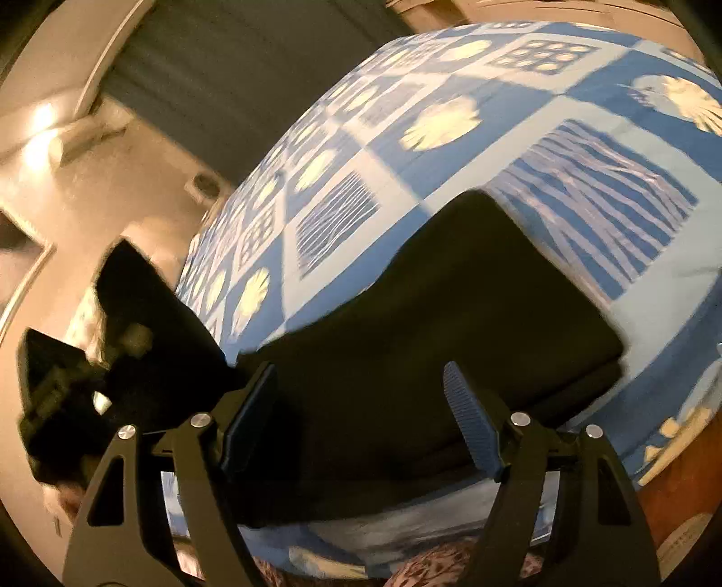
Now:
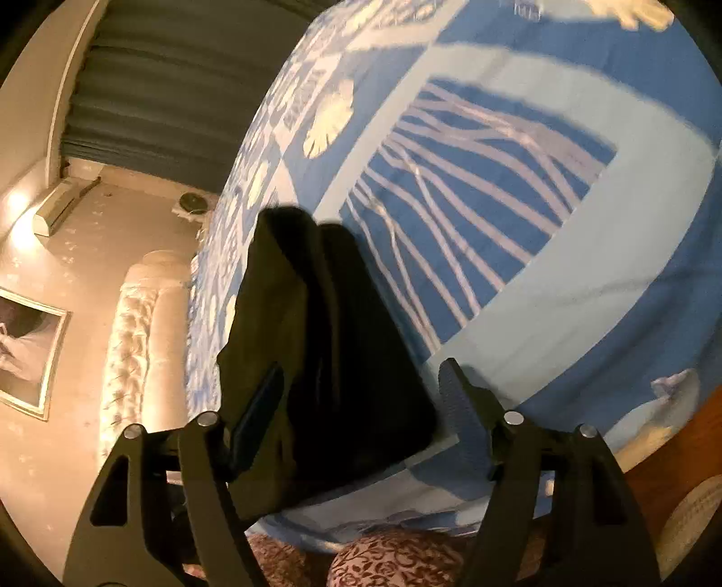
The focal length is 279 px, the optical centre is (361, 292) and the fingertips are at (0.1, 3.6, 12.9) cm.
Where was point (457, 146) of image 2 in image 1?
[600, 171]
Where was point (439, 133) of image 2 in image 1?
[583, 159]
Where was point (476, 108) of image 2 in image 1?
[612, 151]
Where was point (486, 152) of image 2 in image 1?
[624, 181]
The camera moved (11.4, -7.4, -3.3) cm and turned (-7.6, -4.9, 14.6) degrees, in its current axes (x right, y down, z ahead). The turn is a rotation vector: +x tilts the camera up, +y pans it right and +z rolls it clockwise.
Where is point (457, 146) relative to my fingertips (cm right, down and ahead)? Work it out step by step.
Same point in image 1: (600, 171)
Lens distortion: too large to triangulate
Estimated depth ≈ 14.5 cm
Right of the camera ≈ 5.8 cm
Down from the camera ≈ -8.8 cm
Offset = (right, down, depth) - fingertips = (5.8, -8.8, 14.5) - (0.1, 3.6, 12.9) = (5.7, -12.4, 1.6) cm
Between the fingers? no
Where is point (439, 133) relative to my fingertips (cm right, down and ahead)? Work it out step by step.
Same point in image 1: (583, 159)
Lens distortion: too large to triangulate
Estimated depth ≈ 15.8 cm
Right of the camera ≈ 5.1 cm
Down from the camera ≈ -10.5 cm
Offset = (right, down, depth) - fingertips = (5.1, -10.5, 15.8) - (0.1, 3.6, 12.9) = (5.0, -14.1, 2.9) cm
Between the fingers? no
